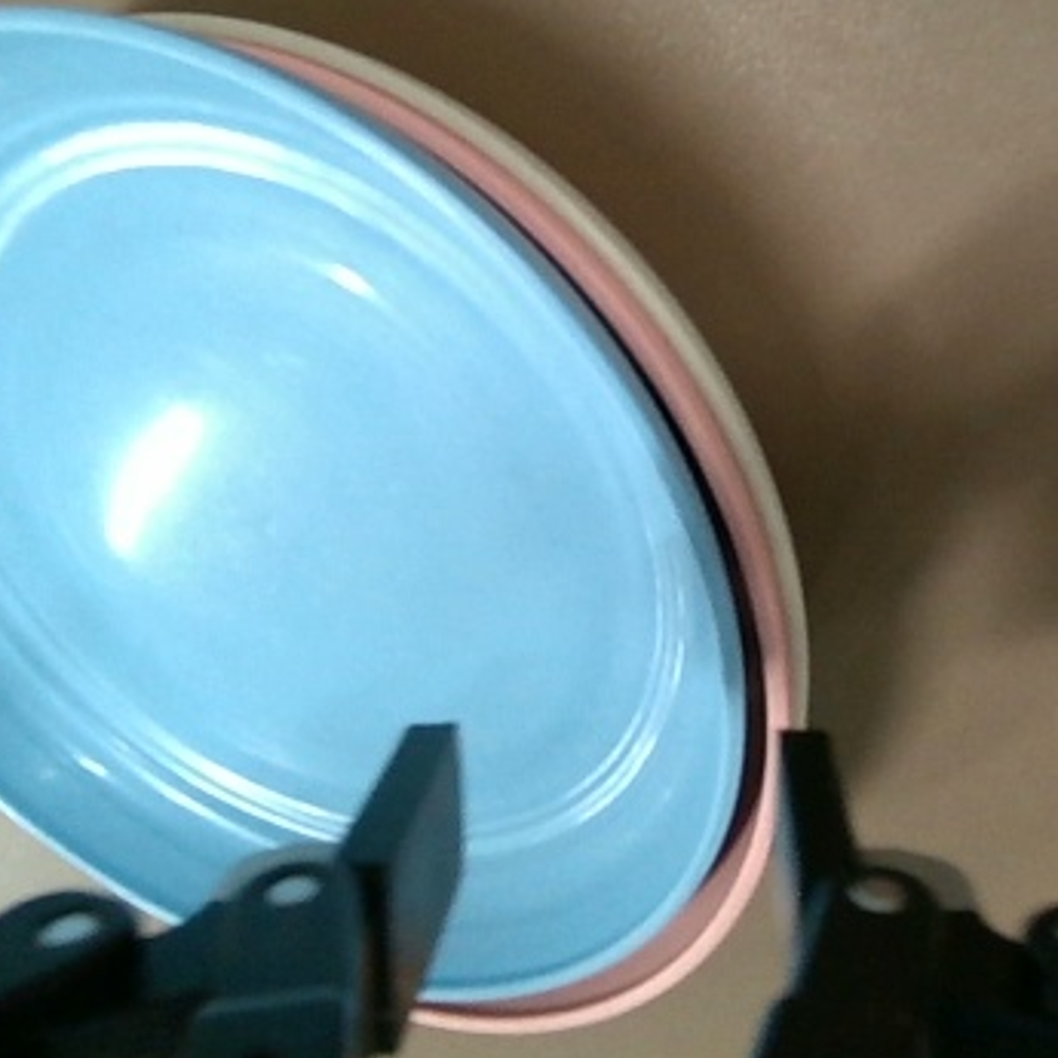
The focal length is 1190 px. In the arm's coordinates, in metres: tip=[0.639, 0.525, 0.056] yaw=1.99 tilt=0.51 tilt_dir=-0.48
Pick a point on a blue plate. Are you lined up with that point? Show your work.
Blue plate: at (191, 446)
Going straight down, the gripper lands at: (700, 678)
Offset right in the image: about -0.102 m
Offset up in the image: about 0.019 m
Image right, in the arm's axes = (cos(yaw), sin(yaw)) = (cos(1.99), sin(1.99)) = (-0.407, 0.913)
Image up, in the arm's axes = (-sin(yaw), cos(yaw)) = (-0.913, -0.407)
Move = offset right * image right + offset up * image up = -0.102 * (-0.407, 0.913) + 0.019 * (-0.913, -0.407) = (0.024, -0.101) m
Target = tip + move = (0.639, 0.525) + (0.024, -0.101) = (0.663, 0.424) m
Length of the move = sqrt(0.024^2 + (-0.101)^2) = 0.104 m
Lined up (within 0.02 m)? 0.104 >= 0.02, so no
